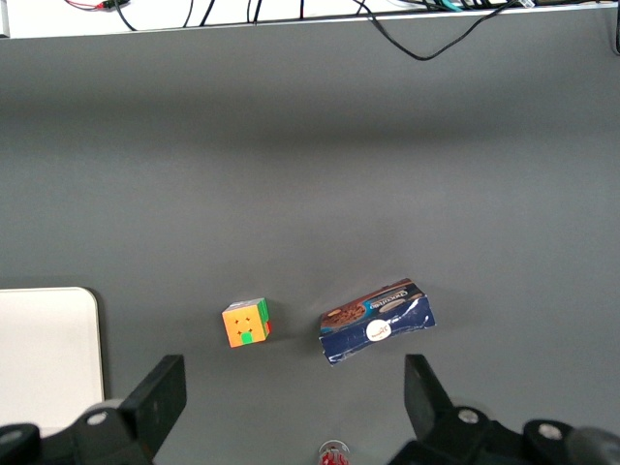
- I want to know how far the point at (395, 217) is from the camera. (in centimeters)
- It's about 62.8 cm away.
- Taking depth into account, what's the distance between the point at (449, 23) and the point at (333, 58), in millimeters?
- About 187 mm, straight-line.
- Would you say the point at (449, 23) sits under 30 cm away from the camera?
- no
